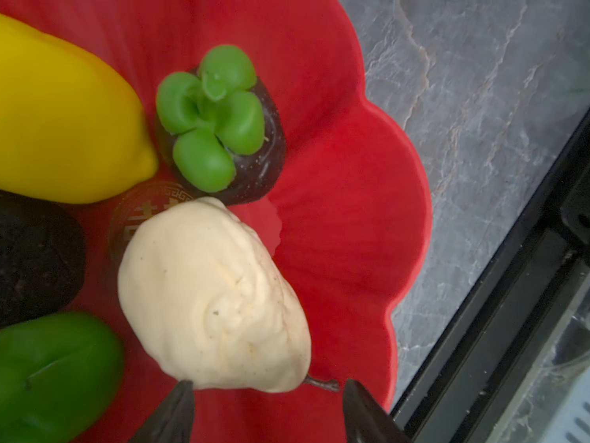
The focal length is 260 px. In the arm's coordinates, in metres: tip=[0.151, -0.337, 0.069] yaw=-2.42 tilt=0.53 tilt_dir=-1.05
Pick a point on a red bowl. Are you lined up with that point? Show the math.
Red bowl: at (349, 196)
Going straight down, the gripper lands at: (270, 387)
Gap right in the image ≈ 0.044 m
Gap up in the image ≈ 0.073 m
Image right, in the arm's axes = (cos(yaw), sin(yaw)) = (cos(-2.42), sin(-2.42)) = (-0.751, -0.661)
Image up, in the arm's axes = (-sin(yaw), cos(yaw)) = (0.661, -0.751)
Move = gap right * image right + gap up * image up = 0.044 * (-0.751, -0.661) + 0.073 * (0.661, -0.751) = (0.015, -0.084) m
Target = tip + move = (0.151, -0.337) + (0.015, -0.084) = (0.166, -0.421) m
Length of the move = sqrt(0.015^2 + (-0.084)^2) = 0.085 m
Lined up (within 0.02 m)? 0.085 >= 0.02, so no
